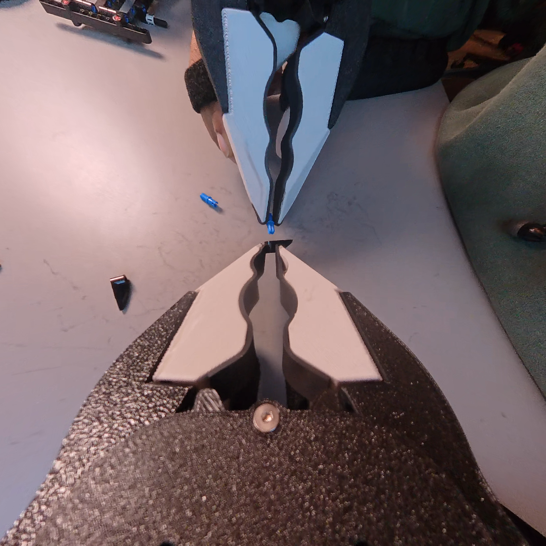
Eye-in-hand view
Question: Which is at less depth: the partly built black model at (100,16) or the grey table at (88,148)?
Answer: grey table

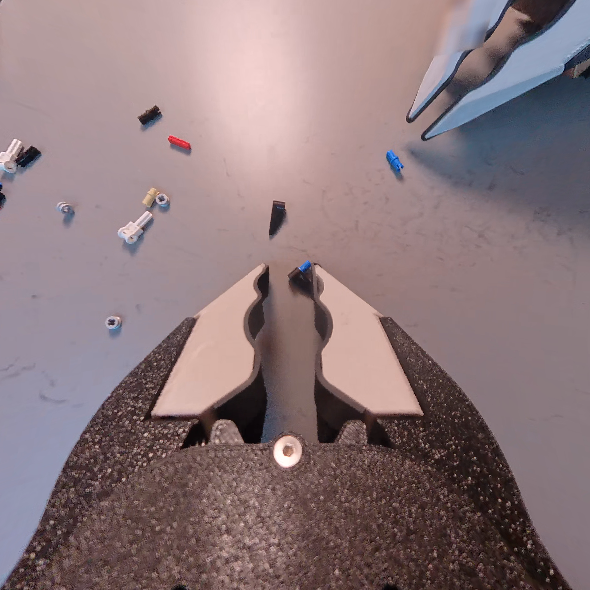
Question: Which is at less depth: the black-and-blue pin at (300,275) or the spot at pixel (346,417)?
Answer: spot at pixel (346,417)

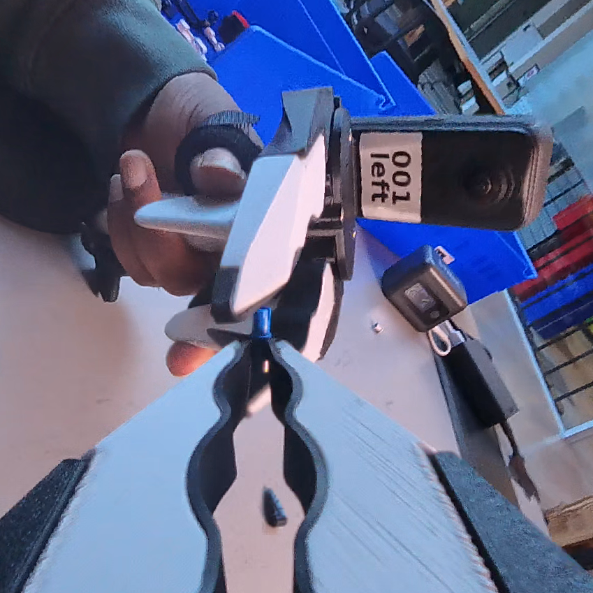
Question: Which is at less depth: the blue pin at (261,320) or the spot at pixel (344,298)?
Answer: blue pin at (261,320)

